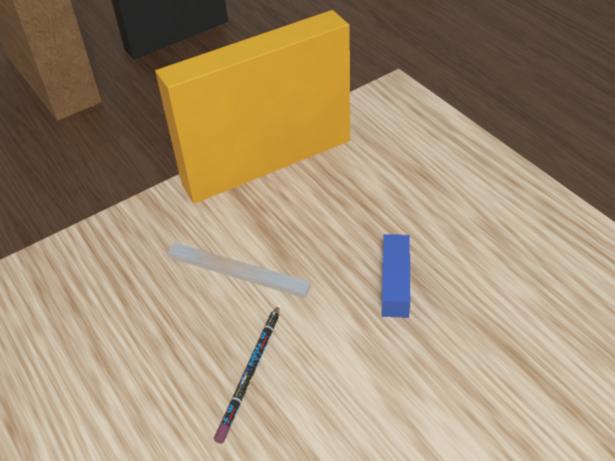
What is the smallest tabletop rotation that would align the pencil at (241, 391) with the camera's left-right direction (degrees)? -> 71
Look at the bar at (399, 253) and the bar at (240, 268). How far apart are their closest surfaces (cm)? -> 6.8
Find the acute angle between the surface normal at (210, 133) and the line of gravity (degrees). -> 90
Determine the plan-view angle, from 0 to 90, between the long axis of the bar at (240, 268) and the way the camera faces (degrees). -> 65
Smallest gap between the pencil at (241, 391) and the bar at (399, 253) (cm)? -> 9.4
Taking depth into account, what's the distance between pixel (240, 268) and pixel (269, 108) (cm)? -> 16.9
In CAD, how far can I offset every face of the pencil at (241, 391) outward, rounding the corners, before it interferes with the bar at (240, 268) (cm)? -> 1.9
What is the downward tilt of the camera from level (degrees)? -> 47
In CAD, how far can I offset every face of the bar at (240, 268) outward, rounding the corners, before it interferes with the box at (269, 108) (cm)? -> 6.2
